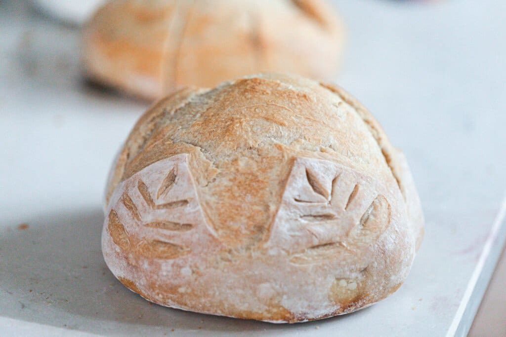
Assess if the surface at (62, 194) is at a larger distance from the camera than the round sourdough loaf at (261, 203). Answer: Yes.
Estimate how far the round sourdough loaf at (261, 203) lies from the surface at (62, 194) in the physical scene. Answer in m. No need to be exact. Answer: 0.28 m.
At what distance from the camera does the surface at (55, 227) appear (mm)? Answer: 748 mm.
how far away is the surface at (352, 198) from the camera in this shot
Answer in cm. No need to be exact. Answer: 61 cm.
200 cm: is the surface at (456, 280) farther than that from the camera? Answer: No.
